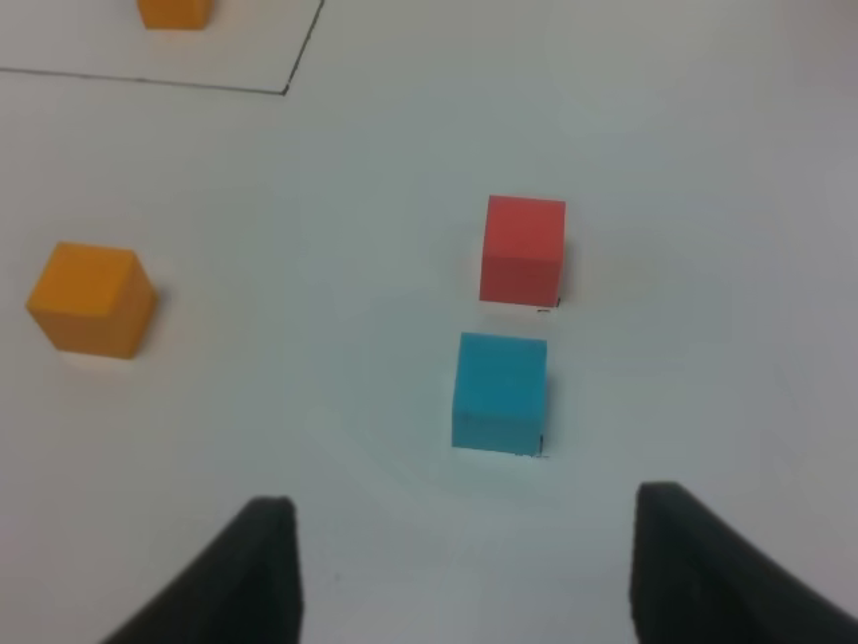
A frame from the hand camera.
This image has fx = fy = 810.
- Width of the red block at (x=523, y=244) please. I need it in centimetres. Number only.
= 4.0
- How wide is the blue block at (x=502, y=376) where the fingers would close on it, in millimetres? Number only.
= 42
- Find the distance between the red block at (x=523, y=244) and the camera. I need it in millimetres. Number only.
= 413
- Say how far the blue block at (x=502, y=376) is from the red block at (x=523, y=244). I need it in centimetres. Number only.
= 7.6
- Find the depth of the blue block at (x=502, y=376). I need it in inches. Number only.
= 14.7
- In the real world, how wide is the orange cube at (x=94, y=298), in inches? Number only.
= 2.4
